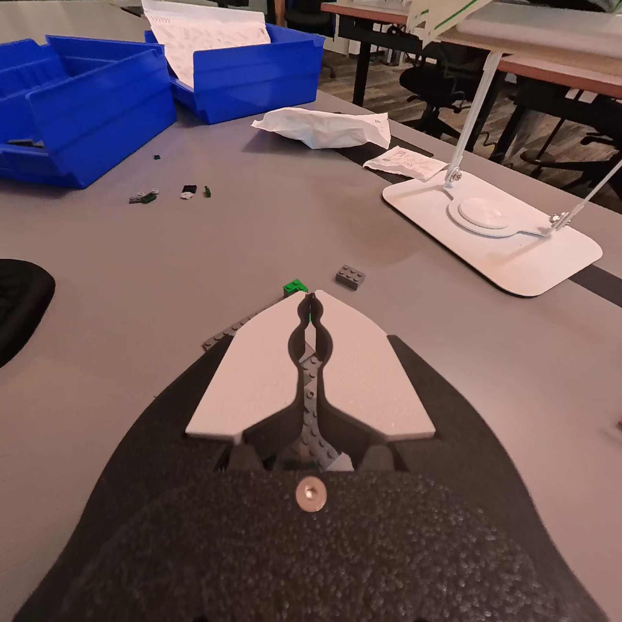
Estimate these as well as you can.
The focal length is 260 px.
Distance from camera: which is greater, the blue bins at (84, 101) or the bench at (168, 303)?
the blue bins
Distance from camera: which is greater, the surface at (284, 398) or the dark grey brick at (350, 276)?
the dark grey brick at (350, 276)
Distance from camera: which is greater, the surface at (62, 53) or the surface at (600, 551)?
the surface at (62, 53)
